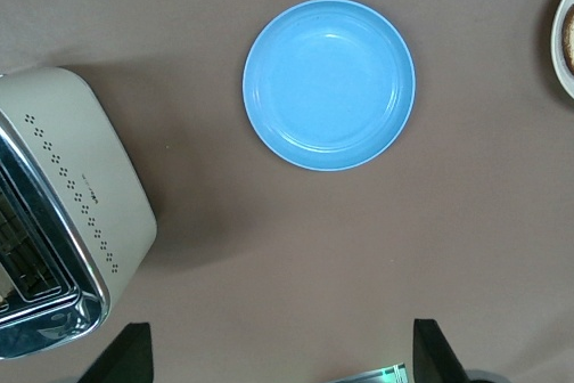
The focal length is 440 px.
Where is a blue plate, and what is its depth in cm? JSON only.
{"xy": [328, 72], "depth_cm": 51.7}
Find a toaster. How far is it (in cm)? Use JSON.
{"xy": [50, 220], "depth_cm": 37.5}
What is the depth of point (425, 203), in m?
0.59
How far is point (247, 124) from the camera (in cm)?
54.0
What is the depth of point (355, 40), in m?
0.51
